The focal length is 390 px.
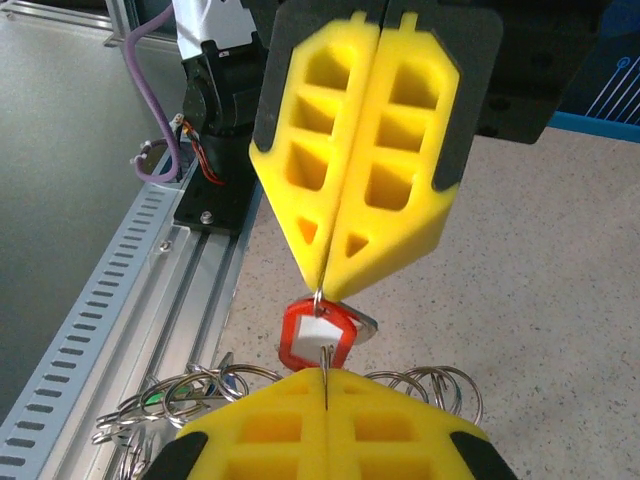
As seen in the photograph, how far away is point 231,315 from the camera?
34.8 cm

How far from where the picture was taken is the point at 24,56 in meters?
0.569

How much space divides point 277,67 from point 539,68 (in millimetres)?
76

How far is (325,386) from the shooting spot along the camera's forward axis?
0.261 ft

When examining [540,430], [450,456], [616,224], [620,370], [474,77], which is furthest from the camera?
[616,224]

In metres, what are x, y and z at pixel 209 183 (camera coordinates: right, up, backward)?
(-0.124, 0.067, -0.434)

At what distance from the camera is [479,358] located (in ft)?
1.157

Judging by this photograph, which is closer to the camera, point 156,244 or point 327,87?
point 327,87

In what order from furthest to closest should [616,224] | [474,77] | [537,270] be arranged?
[616,224] > [537,270] > [474,77]

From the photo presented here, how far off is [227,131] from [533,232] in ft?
1.222

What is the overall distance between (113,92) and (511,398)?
1.986ft

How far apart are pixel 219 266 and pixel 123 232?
106 millimetres

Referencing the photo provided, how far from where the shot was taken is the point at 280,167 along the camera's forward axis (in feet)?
0.308

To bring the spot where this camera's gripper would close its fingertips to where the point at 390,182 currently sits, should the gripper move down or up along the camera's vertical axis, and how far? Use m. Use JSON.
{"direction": "up", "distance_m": 0.049}

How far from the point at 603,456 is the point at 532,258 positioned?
20.3 cm

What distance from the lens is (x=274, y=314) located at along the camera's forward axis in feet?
1.163

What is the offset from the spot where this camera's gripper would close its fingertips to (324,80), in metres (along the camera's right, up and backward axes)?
(-0.001, 0.075, -0.003)

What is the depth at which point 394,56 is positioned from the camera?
0.086m

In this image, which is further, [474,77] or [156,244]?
[156,244]

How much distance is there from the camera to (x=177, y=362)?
0.315 metres

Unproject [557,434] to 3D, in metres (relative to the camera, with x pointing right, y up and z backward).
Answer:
(0.194, -0.156, -0.318)

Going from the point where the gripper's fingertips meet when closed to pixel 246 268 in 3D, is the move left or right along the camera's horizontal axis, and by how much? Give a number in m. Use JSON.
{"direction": "left", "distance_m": 0.074}

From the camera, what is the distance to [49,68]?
0.559 m

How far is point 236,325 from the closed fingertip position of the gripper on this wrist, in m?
0.263

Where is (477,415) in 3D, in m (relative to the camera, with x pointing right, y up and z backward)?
(0.125, -0.137, -0.311)

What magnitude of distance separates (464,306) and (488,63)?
338mm
